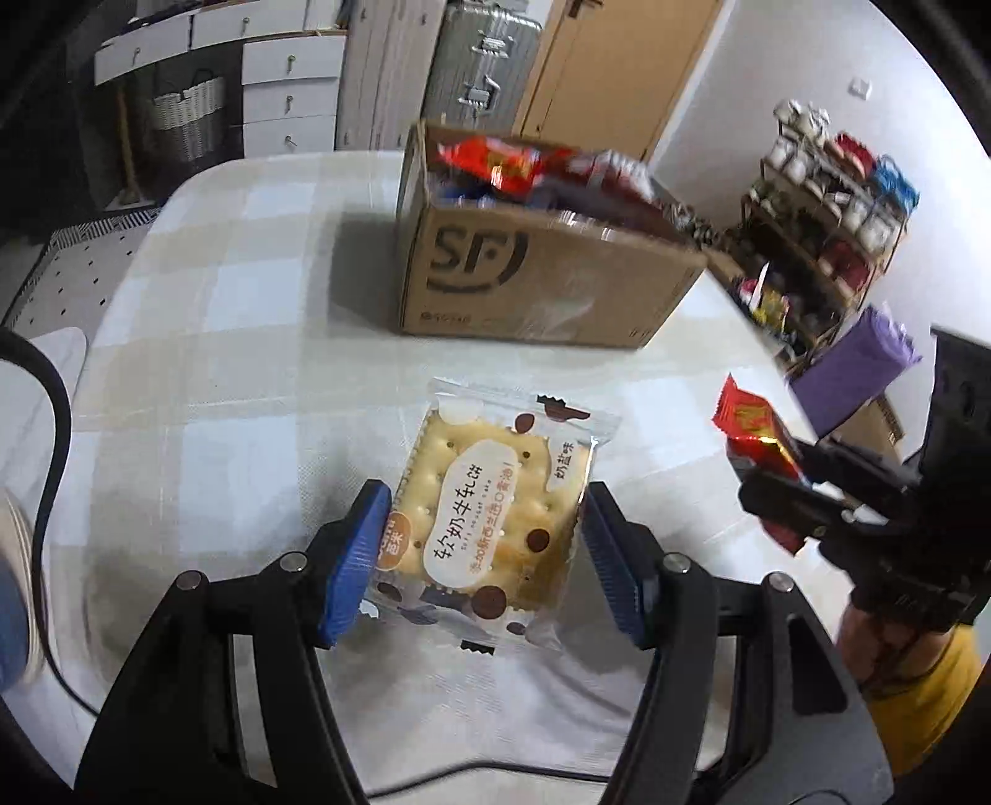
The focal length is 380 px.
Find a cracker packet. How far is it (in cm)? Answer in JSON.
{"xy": [476, 548], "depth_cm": 10.6}
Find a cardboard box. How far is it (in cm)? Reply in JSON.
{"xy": [500, 269], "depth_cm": 21.1}
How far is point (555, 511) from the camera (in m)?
0.113
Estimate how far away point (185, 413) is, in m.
0.182
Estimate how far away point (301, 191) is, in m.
0.337
